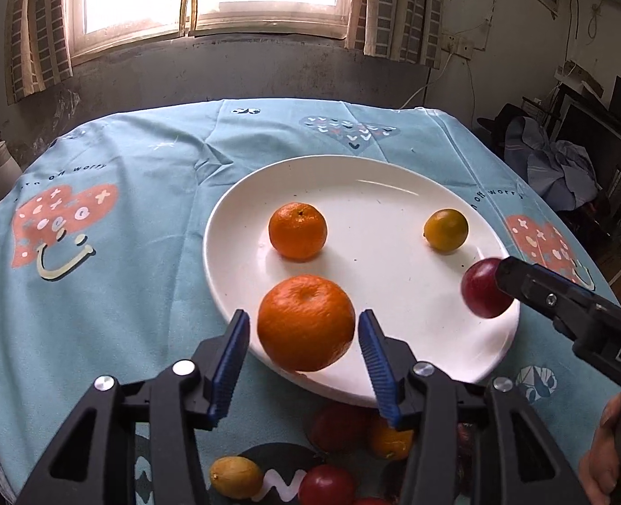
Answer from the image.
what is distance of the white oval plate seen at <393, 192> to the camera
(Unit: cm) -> It's roughly 28.3 cm from the lens.
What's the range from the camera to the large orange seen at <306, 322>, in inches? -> Looks like 4.1 in.
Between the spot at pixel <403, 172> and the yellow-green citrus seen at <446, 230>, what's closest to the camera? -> It looks like the yellow-green citrus seen at <446, 230> is nearer.
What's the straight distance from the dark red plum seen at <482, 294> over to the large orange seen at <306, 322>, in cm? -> roughly 11.3 cm
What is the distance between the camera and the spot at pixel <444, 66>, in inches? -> Depth: 33.3 in.
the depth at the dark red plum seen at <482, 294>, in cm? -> Estimated at 14.4 cm.
